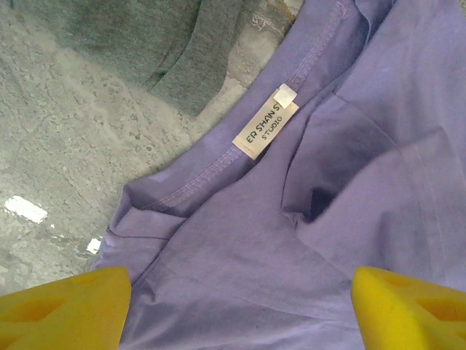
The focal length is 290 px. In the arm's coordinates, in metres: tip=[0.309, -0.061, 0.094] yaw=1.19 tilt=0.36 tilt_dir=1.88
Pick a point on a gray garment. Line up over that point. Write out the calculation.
Gray garment: at (145, 44)
Where the gripper would land: (203, 207)
Gap right in the picture ≈ -0.025 m
Gap up in the picture ≈ 0.079 m
Picture right, in the arm's axes = (cos(yaw), sin(yaw)) = (cos(1.19), sin(1.19)) = (0.372, 0.928)
Picture up, in the arm's axes = (-sin(yaw), cos(yaw)) = (-0.928, 0.372)
Move = gap right · picture right + gap up · picture up = -0.025 · (0.372, 0.928) + 0.079 · (-0.928, 0.372) = (-0.083, 0.006) m
Goal = tip + move = (0.309, -0.061) + (-0.083, 0.006) = (0.226, -0.055) m
Length of the move = √((-0.083)² + 0.006²) = 0.083 m
Lined up before moving (within 0.02 m)? 0.083 ≥ 0.02, so no
